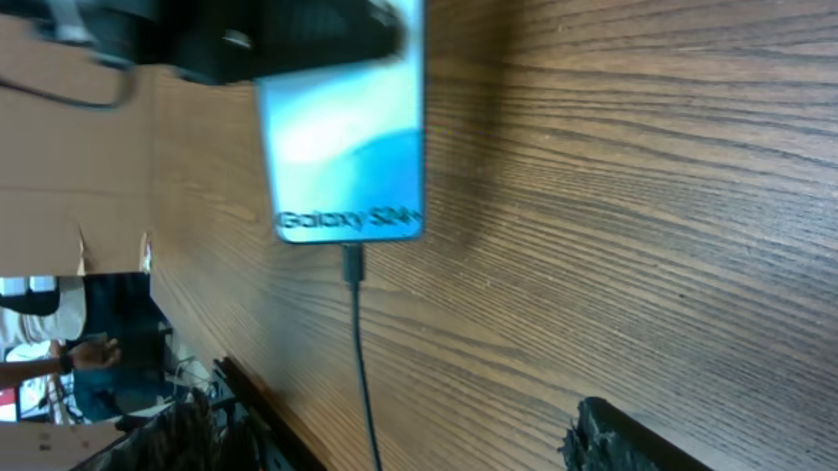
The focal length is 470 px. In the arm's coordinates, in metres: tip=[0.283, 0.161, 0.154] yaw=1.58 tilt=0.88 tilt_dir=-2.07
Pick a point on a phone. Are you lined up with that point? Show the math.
Phone: at (340, 110)
Where the gripper would land if it went straight down: (671, 315)
Gap right in the image ~ -0.108 m
Gap up in the image ~ 0.093 m
Image right, in the arm's axes = (cos(yaw), sin(yaw)) = (cos(1.58), sin(1.58)) = (-0.009, 1.000)
Image up, in the arm's axes = (-sin(yaw), cos(yaw)) = (-1.000, -0.009)
Move = gap right * image right + gap up * image up = -0.108 * (-0.009, 1.000) + 0.093 * (-1.000, -0.009) = (-0.092, -0.109) m
Goal = tip + move = (0.283, 0.161) + (-0.092, -0.109) = (0.191, 0.052) m
Length of the move = sqrt((-0.092)**2 + (-0.109)**2) = 0.143 m
Lined up (within 0.02 m)? 0.143 >= 0.02, so no
